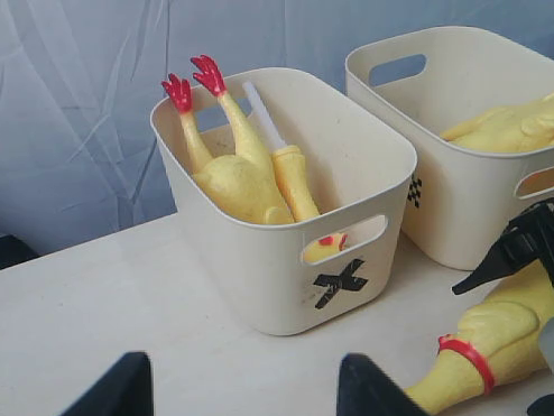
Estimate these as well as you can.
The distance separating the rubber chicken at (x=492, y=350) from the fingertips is 341 millimeters.
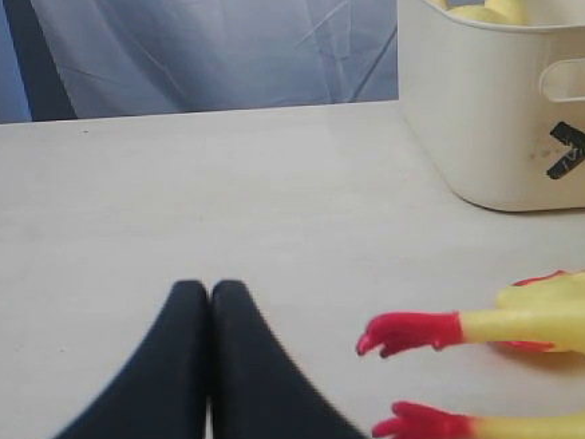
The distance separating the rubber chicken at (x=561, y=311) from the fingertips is 307 millimeters.
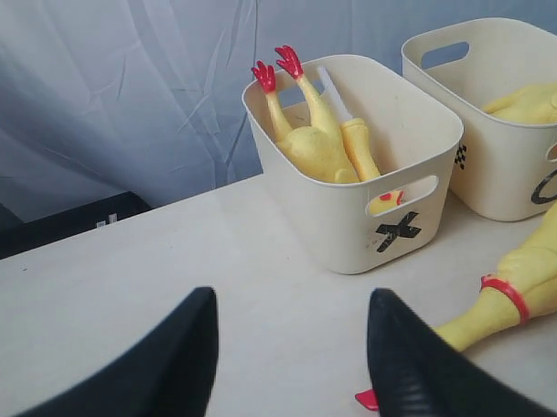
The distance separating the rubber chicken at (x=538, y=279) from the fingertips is 352 millimeters.
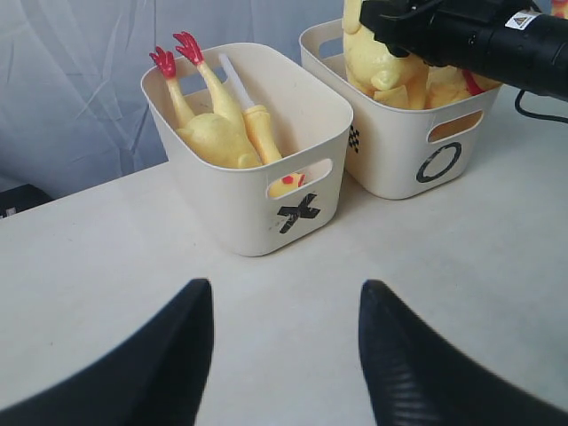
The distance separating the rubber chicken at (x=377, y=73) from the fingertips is 403 millimeters.
